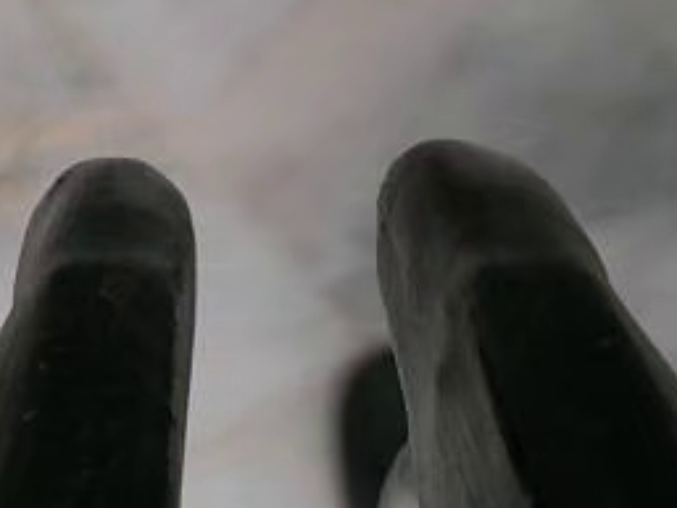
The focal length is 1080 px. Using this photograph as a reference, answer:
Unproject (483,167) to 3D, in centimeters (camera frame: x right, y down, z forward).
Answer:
(1.3, -0.8, 9.8)

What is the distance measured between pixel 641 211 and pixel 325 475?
245 mm

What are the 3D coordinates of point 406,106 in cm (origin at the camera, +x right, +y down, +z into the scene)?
(4.1, -9.0, 65.7)

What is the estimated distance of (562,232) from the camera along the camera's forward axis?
0.288 ft

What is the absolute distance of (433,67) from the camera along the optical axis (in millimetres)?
657

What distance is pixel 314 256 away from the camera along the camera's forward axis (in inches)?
25.80

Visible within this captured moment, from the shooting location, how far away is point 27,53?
0.653 meters

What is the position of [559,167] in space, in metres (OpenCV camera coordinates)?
(0.132, -0.053, 0.657)

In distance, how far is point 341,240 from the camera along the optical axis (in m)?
0.656

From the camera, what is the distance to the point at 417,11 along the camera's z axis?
2.156 ft

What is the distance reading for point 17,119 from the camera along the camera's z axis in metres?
0.652

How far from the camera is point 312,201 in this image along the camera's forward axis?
0.655 metres

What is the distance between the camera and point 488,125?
657mm
